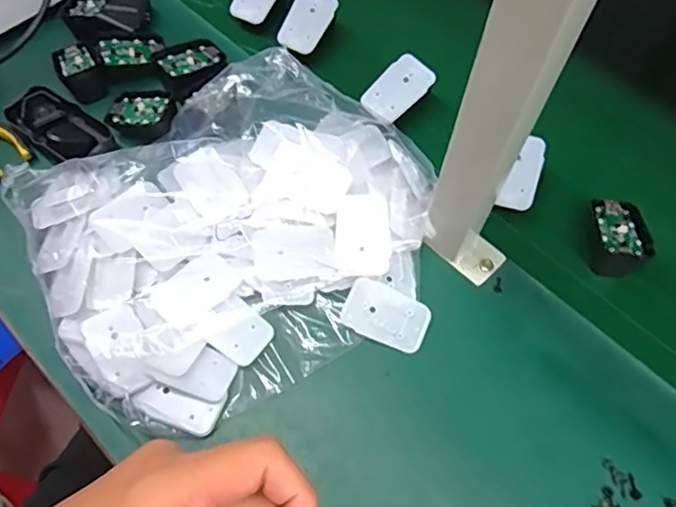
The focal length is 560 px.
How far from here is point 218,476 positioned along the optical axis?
21.1cm

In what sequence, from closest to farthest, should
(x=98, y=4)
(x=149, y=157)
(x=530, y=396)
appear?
(x=530, y=396) < (x=149, y=157) < (x=98, y=4)

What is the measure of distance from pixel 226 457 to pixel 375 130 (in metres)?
0.36

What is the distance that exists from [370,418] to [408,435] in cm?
3.1

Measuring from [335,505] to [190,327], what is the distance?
0.565 feet

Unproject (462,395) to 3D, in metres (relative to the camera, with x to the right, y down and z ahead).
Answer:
(0.098, 0.111, 0.445)

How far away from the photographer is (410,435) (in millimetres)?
430

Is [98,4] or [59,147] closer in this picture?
[59,147]

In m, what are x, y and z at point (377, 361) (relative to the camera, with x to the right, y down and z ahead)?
(0.031, 0.087, 0.453)

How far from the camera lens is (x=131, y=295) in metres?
0.45

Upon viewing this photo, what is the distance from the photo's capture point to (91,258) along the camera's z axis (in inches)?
18.12

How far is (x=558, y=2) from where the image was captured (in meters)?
0.26

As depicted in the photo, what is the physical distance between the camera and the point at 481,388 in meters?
0.45

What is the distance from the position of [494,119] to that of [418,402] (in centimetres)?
22.4

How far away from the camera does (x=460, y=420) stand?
1.430ft

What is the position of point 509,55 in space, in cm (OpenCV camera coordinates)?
(9.0, -10.4, 29.8)

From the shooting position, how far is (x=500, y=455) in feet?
1.39

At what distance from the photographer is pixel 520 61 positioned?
0.30m

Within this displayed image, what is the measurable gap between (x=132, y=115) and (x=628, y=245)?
46.0 cm

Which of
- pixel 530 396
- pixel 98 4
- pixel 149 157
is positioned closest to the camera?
pixel 530 396

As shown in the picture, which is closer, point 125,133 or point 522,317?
point 522,317

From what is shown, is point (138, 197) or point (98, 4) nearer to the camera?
point (138, 197)

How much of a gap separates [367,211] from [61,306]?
0.26 meters
